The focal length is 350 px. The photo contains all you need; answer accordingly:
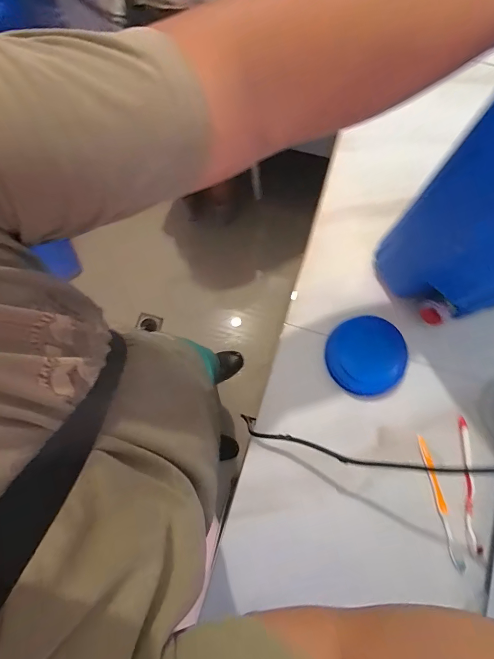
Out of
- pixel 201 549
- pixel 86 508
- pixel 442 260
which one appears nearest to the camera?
pixel 86 508

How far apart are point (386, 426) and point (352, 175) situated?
427 mm

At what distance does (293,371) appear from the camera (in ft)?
1.80

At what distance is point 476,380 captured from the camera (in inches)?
21.98

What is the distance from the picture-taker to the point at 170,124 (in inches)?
7.86

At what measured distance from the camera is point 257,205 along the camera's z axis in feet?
4.62

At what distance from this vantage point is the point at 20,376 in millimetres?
205

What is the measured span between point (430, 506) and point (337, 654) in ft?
1.13

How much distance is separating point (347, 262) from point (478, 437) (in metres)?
0.34

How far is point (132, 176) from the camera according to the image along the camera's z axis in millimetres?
205

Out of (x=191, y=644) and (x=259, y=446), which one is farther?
(x=259, y=446)

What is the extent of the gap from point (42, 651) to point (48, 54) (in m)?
0.30

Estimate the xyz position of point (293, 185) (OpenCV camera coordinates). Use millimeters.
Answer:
(175, -542, 1330)

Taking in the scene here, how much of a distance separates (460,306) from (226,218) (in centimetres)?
117.3

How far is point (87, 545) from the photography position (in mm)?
221

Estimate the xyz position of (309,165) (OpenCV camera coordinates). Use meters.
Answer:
(0.223, -0.583, 1.254)

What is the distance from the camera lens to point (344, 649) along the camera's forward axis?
0.706 ft

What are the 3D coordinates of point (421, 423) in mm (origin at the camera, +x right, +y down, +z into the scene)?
(261, 141, 528)

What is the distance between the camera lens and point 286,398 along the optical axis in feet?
1.79

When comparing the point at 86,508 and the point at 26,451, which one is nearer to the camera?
the point at 26,451

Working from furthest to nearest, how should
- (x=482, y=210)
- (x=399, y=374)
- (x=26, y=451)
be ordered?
(x=399, y=374)
(x=482, y=210)
(x=26, y=451)

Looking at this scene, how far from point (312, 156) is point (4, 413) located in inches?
49.99

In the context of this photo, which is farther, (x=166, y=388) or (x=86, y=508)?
(x=166, y=388)
